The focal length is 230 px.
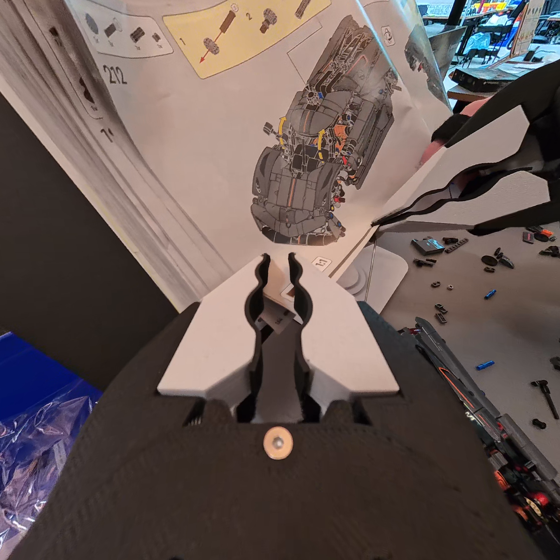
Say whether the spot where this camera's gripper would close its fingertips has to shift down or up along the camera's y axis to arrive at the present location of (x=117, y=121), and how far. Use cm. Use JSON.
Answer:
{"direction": "up", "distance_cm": 6.0}

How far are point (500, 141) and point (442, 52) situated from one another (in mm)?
584

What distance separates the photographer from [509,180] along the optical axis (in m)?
0.150

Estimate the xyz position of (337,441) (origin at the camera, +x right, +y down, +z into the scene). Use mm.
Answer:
(12, 34, 49)

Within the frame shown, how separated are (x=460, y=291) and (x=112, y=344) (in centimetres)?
45.9

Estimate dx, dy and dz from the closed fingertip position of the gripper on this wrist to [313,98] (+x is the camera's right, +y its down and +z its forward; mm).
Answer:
(23, -112, 13)

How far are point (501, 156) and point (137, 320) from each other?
0.243 m

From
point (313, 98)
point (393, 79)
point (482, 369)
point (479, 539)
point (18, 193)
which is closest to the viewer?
point (479, 539)

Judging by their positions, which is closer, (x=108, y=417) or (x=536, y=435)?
(x=108, y=417)

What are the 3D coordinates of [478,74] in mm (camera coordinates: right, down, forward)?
(1156, -1198, 1368)

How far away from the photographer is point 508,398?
0.912 ft

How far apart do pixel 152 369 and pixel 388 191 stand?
0.208 meters

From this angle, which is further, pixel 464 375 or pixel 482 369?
pixel 482 369

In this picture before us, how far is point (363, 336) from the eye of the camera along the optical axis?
7.9cm

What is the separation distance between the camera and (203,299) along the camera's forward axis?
96mm

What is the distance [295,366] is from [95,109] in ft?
0.937

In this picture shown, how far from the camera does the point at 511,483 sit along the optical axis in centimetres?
20.9

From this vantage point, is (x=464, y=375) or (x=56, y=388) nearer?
(x=464, y=375)

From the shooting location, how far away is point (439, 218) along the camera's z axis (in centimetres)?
16.6

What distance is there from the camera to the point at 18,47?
0.091m

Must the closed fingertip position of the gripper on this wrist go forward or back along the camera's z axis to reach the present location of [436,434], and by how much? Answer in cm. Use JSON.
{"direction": "back", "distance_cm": 9.8}

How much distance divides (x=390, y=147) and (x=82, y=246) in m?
0.225

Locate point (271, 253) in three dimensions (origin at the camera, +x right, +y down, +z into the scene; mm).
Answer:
(-6, -18, 153)

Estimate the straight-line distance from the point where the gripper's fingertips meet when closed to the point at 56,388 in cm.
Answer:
32.5

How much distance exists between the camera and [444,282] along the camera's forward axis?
39.3 cm

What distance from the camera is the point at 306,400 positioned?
275 mm

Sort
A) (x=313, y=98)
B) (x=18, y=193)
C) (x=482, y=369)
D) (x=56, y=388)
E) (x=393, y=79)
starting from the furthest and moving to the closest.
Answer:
(x=482, y=369), (x=56, y=388), (x=393, y=79), (x=313, y=98), (x=18, y=193)
